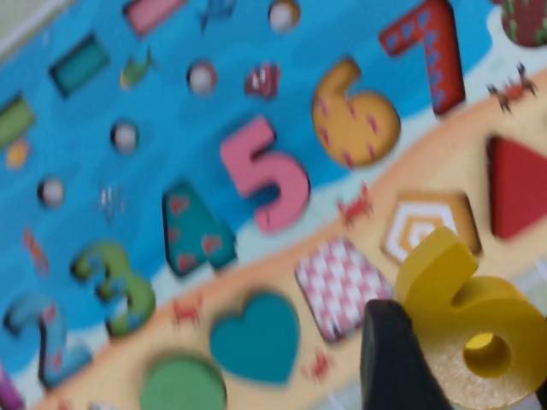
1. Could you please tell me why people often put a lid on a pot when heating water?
A lid keeps the heat in, so the water boils faster.
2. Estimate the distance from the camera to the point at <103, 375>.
223 millimeters.
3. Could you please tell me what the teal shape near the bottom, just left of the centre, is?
A heart
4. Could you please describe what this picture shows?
A gripper holds a yellow number six above a colourful board or mat decorated with numbers, shapes and small sea creatures.
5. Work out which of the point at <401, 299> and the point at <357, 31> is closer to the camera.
The point at <401, 299>.
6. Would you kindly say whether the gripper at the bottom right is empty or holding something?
Holding something
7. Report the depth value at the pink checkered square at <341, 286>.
209 millimeters.
